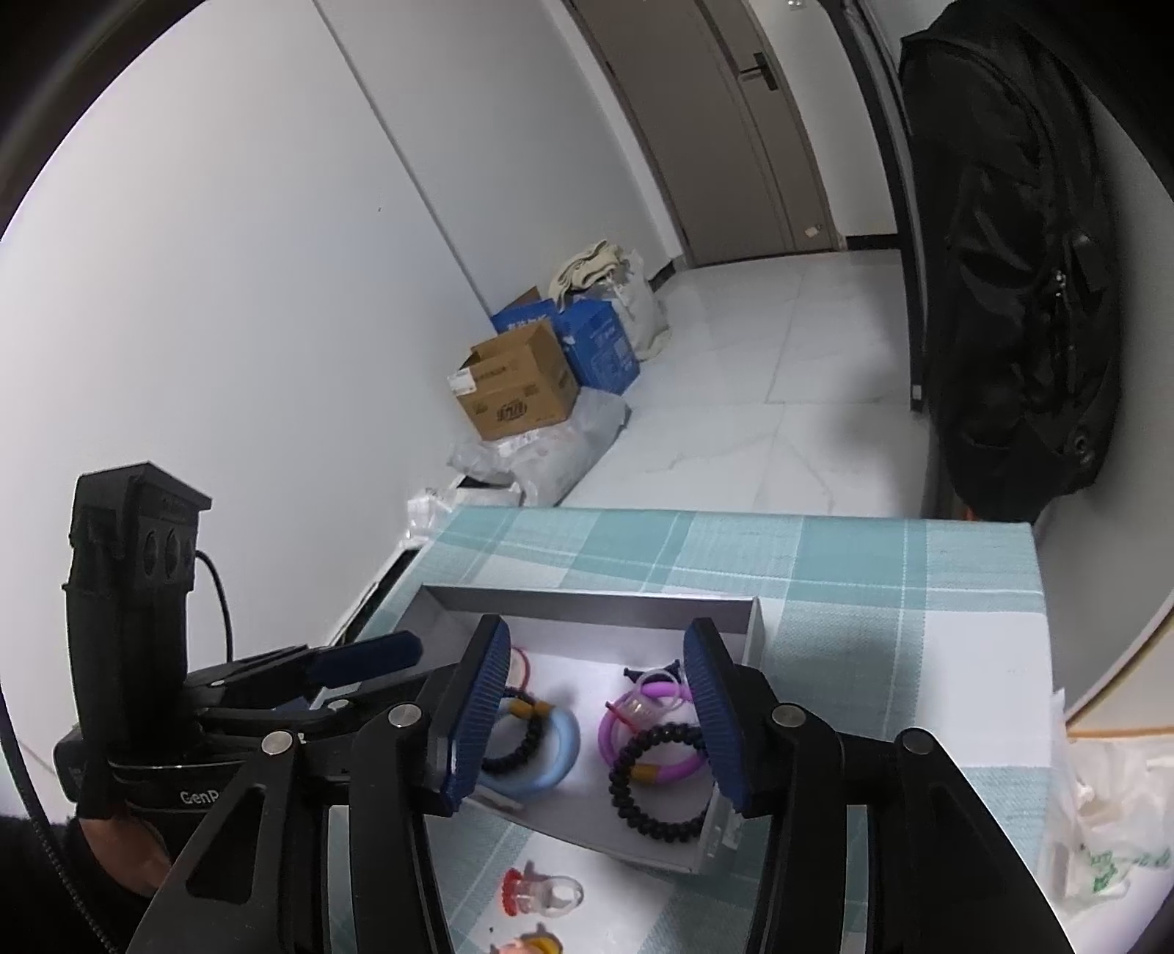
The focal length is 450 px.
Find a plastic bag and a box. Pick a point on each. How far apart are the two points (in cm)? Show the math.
Plastic bag: pixel (552, 459), depth ≈ 104.8 cm
Box: pixel (515, 382), depth ≈ 105.1 cm
Difference across the image ≈ 21.0 cm
Depth difference = 105.1 - 104.8 = 0.3 cm
Straight-line distance = sqrt(difference across the image^2 + depth difference^2) = sqrt(21.0^2 + 0.3^2) = 21.0 cm
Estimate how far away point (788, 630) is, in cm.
19.8
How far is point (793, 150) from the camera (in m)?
1.447
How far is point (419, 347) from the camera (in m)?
1.076
